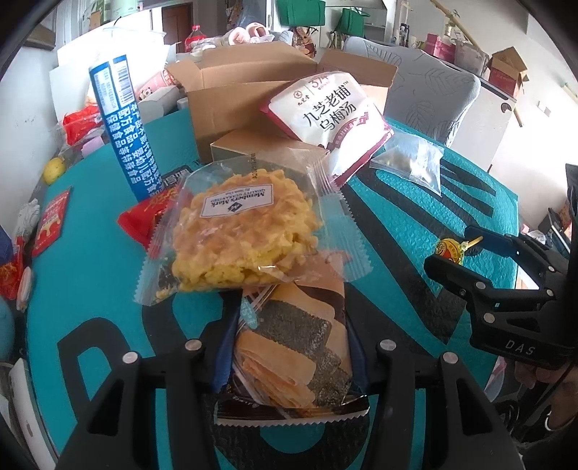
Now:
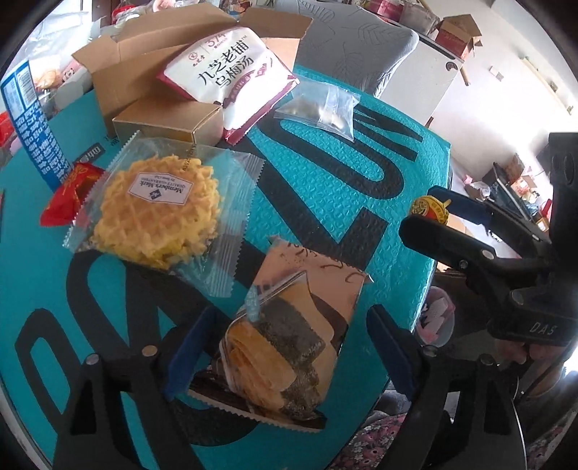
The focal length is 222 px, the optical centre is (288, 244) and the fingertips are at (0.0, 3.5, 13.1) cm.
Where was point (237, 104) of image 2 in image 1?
[341, 151]
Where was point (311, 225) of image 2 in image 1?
[414, 278]
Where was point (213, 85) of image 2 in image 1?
[318, 127]
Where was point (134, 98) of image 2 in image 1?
[231, 127]
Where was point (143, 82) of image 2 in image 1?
[242, 112]
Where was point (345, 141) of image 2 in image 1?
[434, 195]
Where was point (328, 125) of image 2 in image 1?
[419, 179]
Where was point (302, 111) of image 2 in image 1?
[395, 163]
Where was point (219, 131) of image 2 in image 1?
[325, 177]
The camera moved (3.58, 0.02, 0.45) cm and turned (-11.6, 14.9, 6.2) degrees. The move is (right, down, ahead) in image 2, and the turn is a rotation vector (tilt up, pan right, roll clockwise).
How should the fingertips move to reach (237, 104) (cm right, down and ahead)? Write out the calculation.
Same point in image 1: (341, 151)
Lens distortion: too large to triangulate
Estimated depth ≈ 16.5 cm
Right of the camera ≈ -4.5 cm
Down from the camera ≈ -12.4 cm
From the fingertips = (right, down, depth) - fingertips = (-4.5, -12.4, 16.5) - (0.0, 3.5, 13.1) = (-4.5, -15.9, 3.4) cm
Between the fingers? no
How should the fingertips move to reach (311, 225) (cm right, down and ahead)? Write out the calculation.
Same point in image 1: (414, 278)
Lens distortion: too large to triangulate
Estimated depth ≈ 15.8 cm
Right of the camera = (x - centre x) × depth / focal length = (311 - 288) × 15.8 / 222 = 1.6 cm
Down from the camera = (y - centre y) × depth / focal length = (225 - 244) × 15.8 / 222 = -1.4 cm
From the fingertips = (right, down, depth) - fingertips = (1.6, -1.4, 15.8) - (0.0, 3.5, 13.1) = (1.6, -4.9, 2.7) cm
Between the fingers? no
